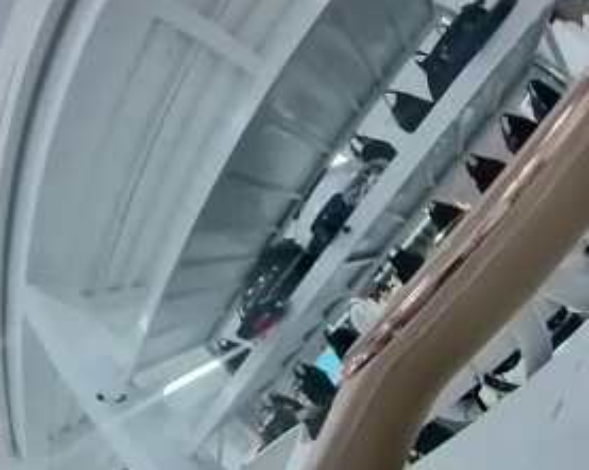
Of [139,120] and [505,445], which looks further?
[139,120]

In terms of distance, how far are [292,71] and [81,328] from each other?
1428mm

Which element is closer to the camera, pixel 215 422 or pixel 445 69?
pixel 445 69

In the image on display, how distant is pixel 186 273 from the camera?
1.145 meters

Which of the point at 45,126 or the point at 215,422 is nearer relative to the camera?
the point at 215,422

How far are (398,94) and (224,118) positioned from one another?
53.03 inches

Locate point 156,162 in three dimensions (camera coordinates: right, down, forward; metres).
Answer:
(-0.882, -0.489, 2.060)

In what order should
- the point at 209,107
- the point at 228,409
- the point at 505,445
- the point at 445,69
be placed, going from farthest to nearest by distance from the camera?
the point at 209,107
the point at 228,409
the point at 445,69
the point at 505,445

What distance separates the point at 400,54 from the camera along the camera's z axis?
1.251 m

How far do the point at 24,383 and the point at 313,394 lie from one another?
2.037 metres

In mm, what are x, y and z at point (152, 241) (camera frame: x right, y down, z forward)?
(-1109, 18, 2454)

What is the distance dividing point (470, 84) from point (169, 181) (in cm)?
203.2

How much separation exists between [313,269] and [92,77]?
124.0 centimetres

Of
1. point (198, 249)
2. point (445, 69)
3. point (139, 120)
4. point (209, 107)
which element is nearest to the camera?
point (445, 69)

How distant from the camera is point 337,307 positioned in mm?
1369

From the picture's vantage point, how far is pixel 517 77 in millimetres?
991

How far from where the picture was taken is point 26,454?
6.596 ft

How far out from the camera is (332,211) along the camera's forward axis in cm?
75.8

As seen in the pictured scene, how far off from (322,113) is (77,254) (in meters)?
1.781

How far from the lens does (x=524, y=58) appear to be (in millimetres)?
929

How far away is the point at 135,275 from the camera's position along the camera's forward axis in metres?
2.497

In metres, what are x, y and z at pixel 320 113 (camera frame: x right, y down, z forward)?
(0.087, -0.436, 1.167)

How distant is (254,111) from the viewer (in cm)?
86.7
